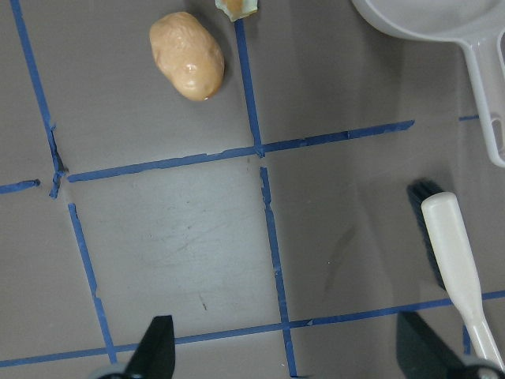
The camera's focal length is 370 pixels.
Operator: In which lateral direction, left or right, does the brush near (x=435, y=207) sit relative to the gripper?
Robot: Right
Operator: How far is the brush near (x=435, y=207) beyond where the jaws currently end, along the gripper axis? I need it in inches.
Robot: About 9.6 in
